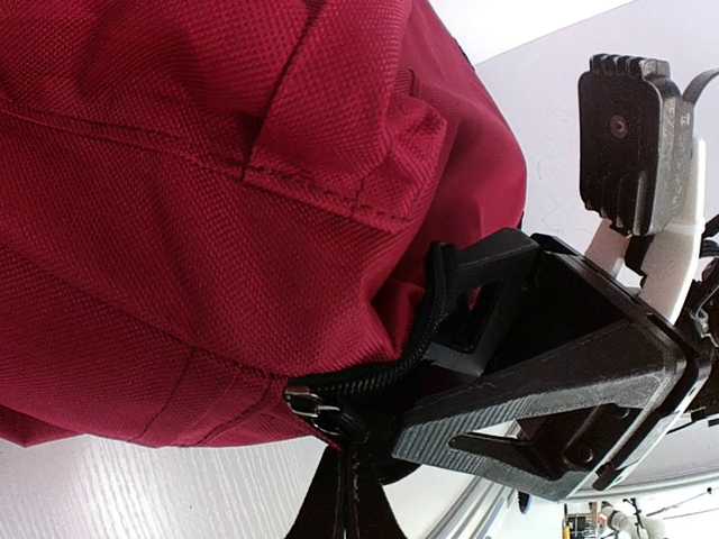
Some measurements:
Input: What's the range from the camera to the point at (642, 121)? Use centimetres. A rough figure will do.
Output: 9 centimetres
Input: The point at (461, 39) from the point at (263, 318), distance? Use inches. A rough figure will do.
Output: 34 inches
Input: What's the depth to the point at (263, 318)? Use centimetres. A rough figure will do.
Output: 8 centimetres
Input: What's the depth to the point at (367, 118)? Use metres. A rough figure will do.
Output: 0.07 metres
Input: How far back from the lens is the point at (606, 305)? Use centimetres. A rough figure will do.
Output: 11 centimetres
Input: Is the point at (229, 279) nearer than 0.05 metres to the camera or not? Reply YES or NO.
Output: NO
